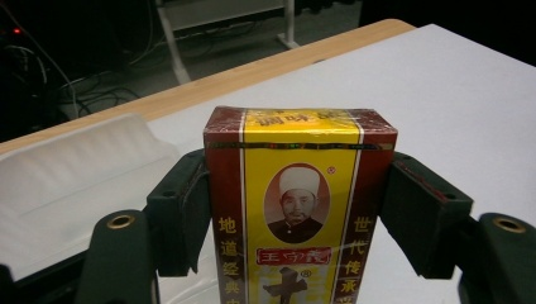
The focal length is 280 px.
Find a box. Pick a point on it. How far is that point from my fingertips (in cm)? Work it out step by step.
Where the fingertips would meet: pixel (291, 170), depth ≈ 11.4 cm
Box: pixel (298, 161), depth ≈ 8.1 cm
Forward = object depth − fingertip depth = 8.1 − 11.4 = -3.3 cm
Right of the fingertips ≈ -0.1 cm
Down from the fingertips ≈ -0.5 cm
Total distance = √(forward² + right² + down²) = √((-3.3)² + (-0.1)² + (-0.5)²) = 3.3 cm
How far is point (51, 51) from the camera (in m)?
1.376
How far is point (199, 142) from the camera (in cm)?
34.5
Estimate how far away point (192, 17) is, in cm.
137.5
